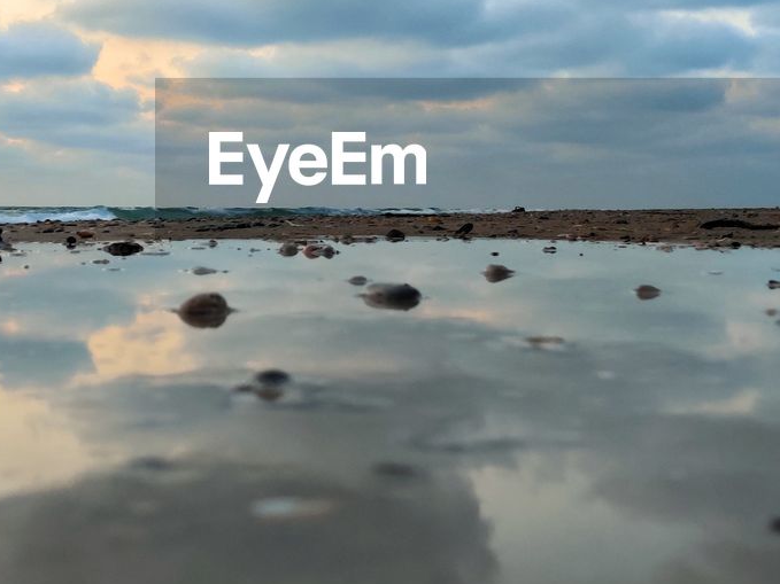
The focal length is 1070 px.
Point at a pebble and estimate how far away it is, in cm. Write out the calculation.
Pixel: (292, 508)
Edge pixels: (252, 508), (334, 507)
Size in the image = √((334 - 252)² + (508 - 507)²) = 82 px
Real size ≈ 2.3 cm
Depth = focal length × real size / size in the image = 1070 × 2.3 / 82 = 30.0 cm
